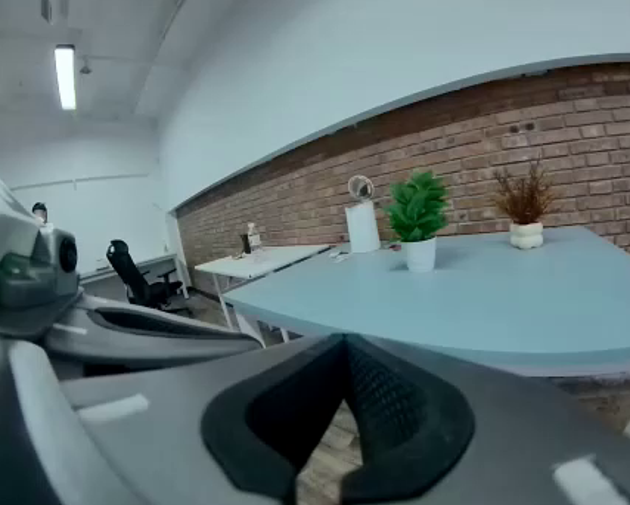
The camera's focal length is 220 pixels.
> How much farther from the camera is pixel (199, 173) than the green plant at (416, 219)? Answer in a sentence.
The distance from the camera to pixel (199, 173) exceeds that to the green plant at (416, 219) by 1598 millimetres.
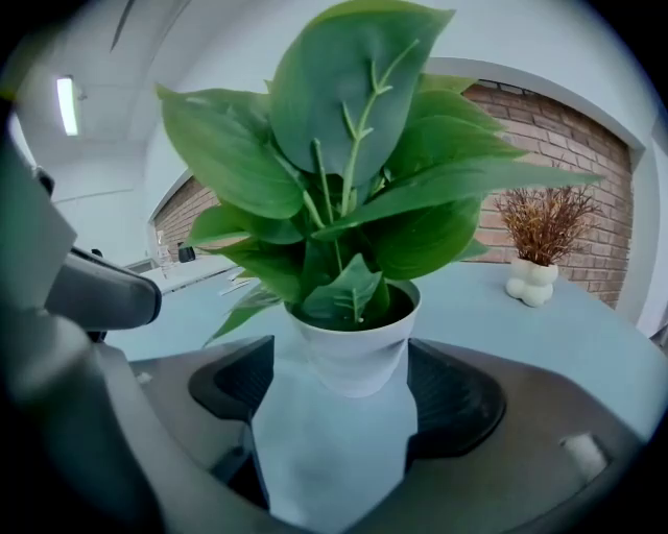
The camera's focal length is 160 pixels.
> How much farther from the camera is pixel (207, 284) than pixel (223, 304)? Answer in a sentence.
The distance from the camera to pixel (207, 284) exceeds that to pixel (223, 304) by 125 millimetres.
